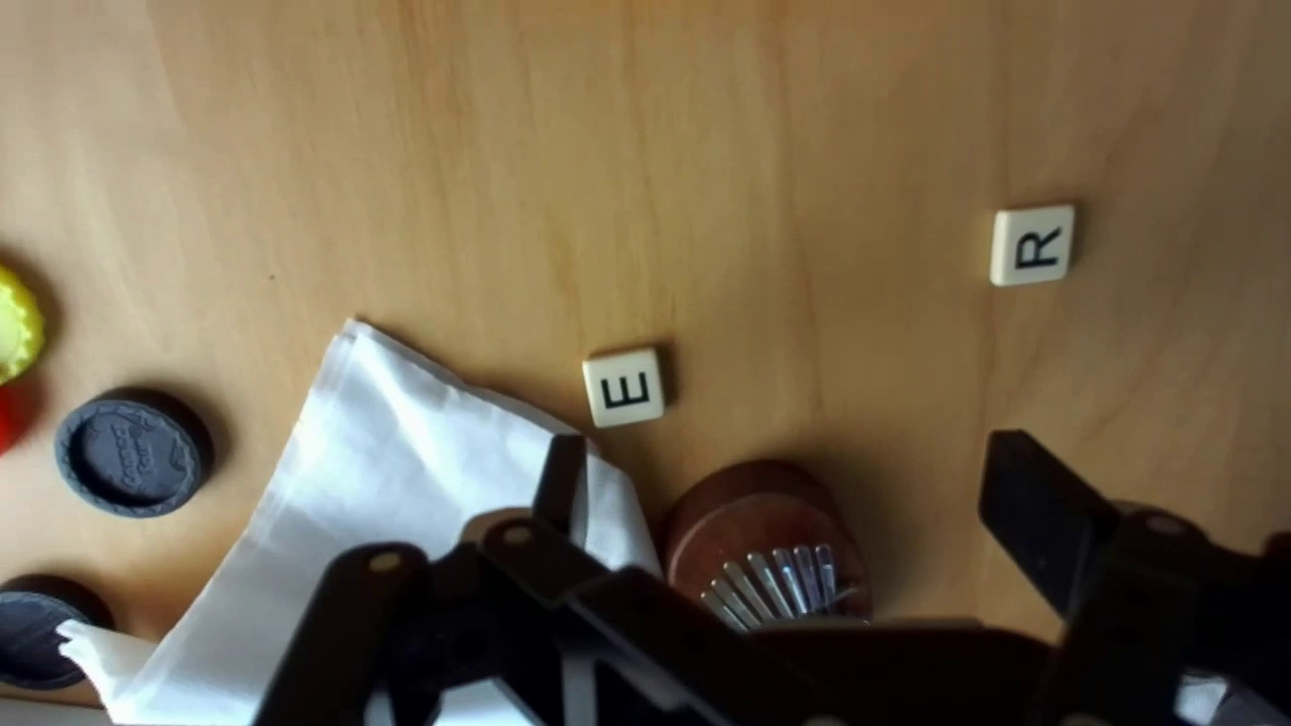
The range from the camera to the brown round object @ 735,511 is 0.186 m.
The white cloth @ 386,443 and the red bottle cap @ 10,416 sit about 0.085 m from each other.
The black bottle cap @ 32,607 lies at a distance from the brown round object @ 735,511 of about 0.180 m.
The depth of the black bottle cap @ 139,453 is 0.177 m.
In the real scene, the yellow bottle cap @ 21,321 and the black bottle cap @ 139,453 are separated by 0.038 m, point to point.
